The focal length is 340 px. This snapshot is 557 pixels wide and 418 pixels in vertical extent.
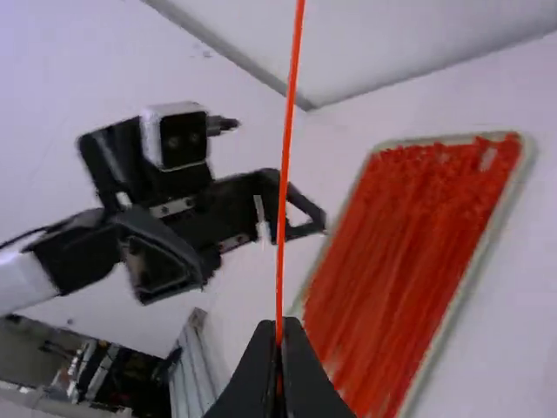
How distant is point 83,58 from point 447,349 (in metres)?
0.871

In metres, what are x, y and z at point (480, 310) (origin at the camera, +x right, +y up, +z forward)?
(0.184, -0.089, 0.309)

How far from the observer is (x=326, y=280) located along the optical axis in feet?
1.693

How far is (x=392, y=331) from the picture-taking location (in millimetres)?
366

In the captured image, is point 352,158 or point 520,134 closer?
point 520,134

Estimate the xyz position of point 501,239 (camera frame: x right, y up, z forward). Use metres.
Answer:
(0.211, -0.026, 0.321)

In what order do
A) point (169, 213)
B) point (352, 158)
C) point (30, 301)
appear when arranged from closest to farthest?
point (169, 213) < point (30, 301) < point (352, 158)

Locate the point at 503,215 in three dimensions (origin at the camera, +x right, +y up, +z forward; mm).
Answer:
(218, -2, 329)

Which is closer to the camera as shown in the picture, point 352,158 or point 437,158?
point 437,158

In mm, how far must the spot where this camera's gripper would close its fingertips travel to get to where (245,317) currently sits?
651

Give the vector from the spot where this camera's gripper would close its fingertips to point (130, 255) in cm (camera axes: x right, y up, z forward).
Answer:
(-10.0, 0.6, 13.3)

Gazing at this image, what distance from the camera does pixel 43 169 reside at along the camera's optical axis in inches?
29.50

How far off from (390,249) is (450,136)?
16.1 cm

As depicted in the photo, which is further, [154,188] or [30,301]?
[30,301]

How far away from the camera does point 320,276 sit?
1.757 ft

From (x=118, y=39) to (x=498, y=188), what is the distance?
81.7 centimetres

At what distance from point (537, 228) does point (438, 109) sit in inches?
9.77

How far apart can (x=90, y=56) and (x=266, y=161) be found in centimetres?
47.4

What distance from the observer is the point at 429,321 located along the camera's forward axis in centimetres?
33.2

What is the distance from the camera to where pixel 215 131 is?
0.269 m

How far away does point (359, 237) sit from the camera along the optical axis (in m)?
0.493

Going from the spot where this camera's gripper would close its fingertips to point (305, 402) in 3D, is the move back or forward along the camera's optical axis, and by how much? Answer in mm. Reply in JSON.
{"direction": "back", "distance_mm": 40}

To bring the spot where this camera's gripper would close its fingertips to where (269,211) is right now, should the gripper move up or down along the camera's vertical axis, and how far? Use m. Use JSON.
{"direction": "up", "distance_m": 0.036}

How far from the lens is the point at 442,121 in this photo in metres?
0.467

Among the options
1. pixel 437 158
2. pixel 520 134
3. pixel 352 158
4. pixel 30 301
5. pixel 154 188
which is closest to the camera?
pixel 154 188

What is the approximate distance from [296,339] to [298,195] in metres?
0.186

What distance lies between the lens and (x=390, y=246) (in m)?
0.428
